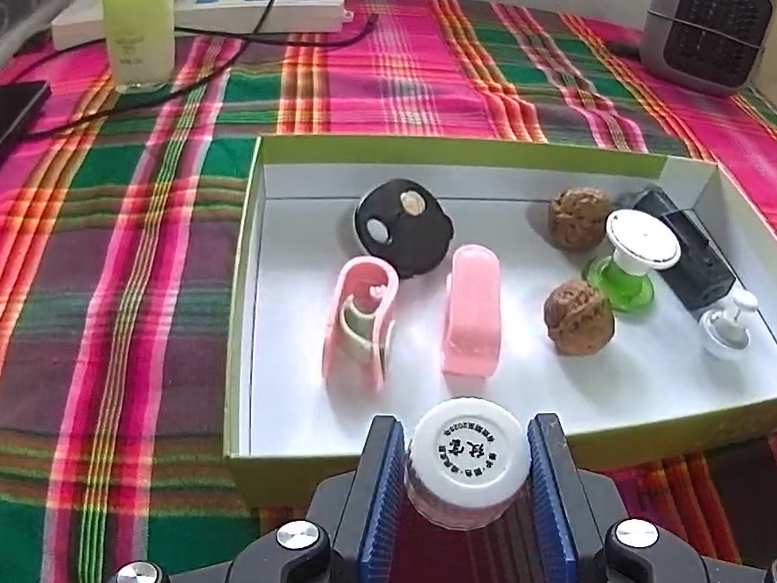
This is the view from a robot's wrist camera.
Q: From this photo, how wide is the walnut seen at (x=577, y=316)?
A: 2.6 centimetres
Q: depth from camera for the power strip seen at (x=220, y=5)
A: 34.0 centimetres
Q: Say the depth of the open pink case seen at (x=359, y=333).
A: 18.2 centimetres
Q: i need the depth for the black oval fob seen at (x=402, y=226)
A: 21.0 centimetres
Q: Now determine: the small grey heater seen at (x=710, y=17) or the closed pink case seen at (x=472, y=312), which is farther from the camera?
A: the small grey heater
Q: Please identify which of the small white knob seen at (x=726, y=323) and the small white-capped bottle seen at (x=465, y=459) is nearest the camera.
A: the small white-capped bottle
